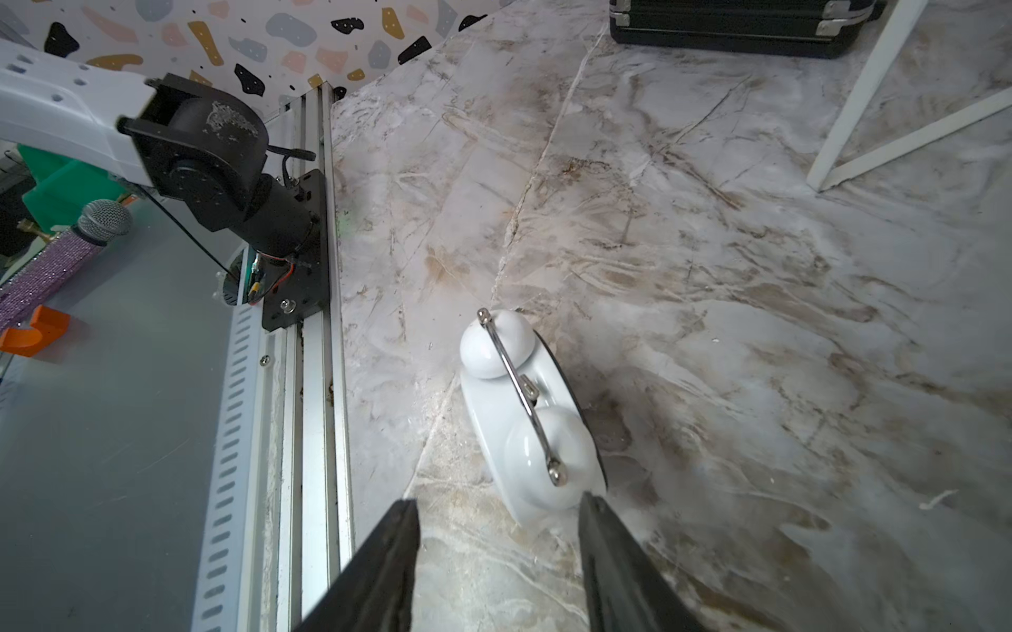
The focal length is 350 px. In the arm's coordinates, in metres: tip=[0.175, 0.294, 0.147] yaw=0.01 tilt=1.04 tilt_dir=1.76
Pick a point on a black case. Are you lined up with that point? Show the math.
Black case: pixel (775, 27)
Spot straight below the gripper: (566, 532)
Gap right in the picture ≈ 0.208 m
Gap up in the picture ≈ 0.337 m
Picture right, in the arm's axes = (cos(yaw), sin(yaw)) = (cos(0.01), sin(0.01)) = (1.000, 0.010)
Picture up, in the arm's axes = (-sin(yaw), cos(yaw)) = (-0.010, 1.000)
Move = gap right × picture right + gap up × picture up = 0.208 × (1.000, 0.010) + 0.337 × (-0.010, 1.000) = (0.205, 0.339) m
Target = tip + move = (0.175, 0.294) + (0.205, 0.339) = (0.380, 0.633) m
Distance to move = √(0.205² + 0.339²) = 0.396 m
Lined up (within 0.02 m)? 0.396 ≥ 0.02, so no
